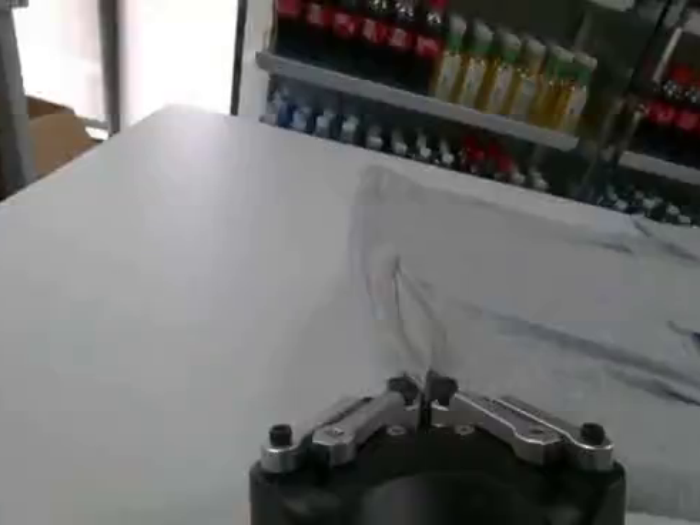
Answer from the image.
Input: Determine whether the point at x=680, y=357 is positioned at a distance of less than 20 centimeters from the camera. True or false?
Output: false
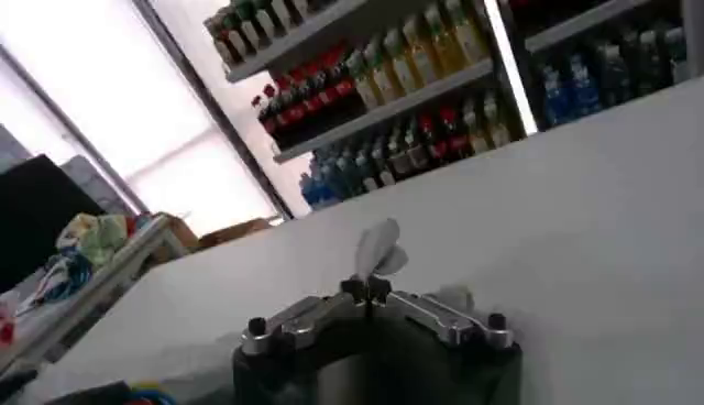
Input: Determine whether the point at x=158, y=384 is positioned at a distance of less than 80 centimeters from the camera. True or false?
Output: true
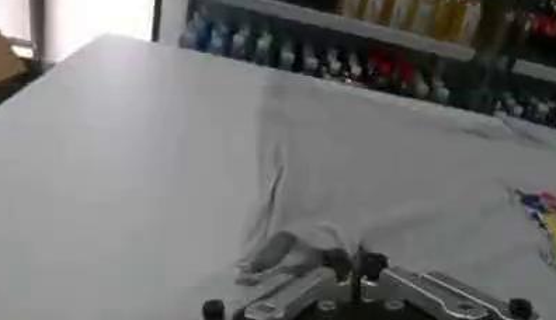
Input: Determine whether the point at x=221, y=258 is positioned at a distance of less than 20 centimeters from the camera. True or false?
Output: false
